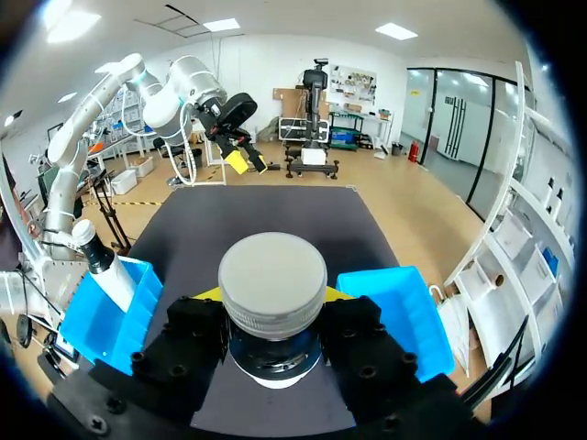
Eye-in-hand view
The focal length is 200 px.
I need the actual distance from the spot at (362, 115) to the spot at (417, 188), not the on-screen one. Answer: 2.15 m.
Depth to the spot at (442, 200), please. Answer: 2.21 m.
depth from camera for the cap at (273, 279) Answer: 0.07 m.
